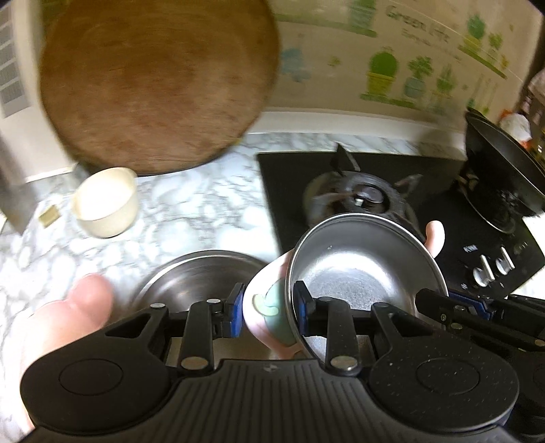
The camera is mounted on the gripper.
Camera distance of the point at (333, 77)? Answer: 46.9 cm
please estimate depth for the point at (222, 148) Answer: 43.1 cm
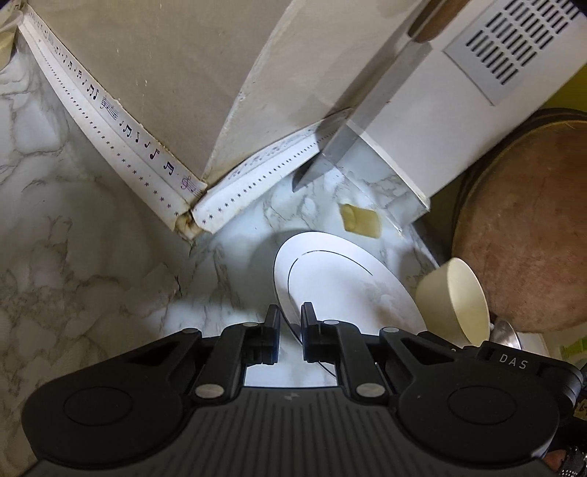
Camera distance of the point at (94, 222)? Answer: 15.8 cm
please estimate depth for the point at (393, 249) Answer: 31.8 cm
